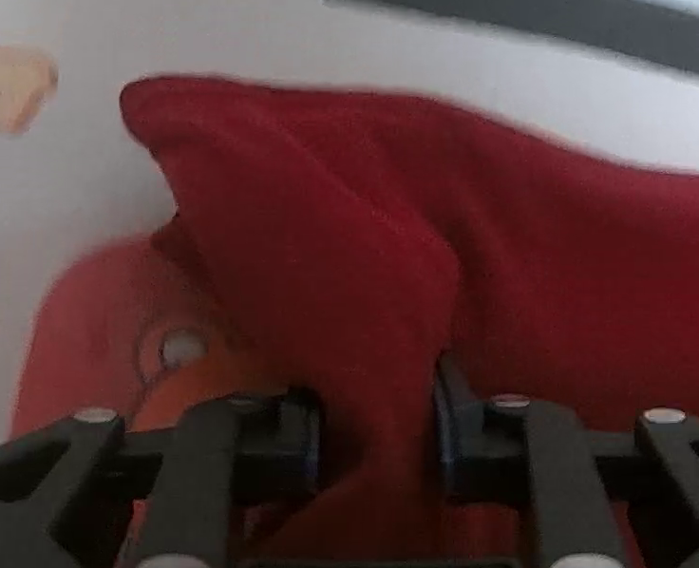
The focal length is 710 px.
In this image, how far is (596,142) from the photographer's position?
30.1cm

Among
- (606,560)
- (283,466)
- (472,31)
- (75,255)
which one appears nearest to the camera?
(606,560)

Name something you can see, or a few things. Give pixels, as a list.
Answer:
- red garment (613,265)

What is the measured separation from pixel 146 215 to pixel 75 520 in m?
0.170

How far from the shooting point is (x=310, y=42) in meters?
0.302

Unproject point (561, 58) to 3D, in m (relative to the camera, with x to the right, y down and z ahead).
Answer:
(0.108, -0.113, 0.336)

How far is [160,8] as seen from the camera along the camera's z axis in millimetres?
298

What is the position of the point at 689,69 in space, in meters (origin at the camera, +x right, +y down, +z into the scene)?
(0.199, -0.122, 0.365)

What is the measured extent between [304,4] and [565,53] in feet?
0.445

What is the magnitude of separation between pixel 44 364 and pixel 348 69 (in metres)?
0.179

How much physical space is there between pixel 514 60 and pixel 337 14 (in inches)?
3.48

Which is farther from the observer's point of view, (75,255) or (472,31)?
(472,31)

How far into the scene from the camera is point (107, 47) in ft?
0.905

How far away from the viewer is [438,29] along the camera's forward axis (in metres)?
0.327

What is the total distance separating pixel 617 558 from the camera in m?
0.064

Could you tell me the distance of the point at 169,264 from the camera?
0.212 m

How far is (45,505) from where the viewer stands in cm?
7.2
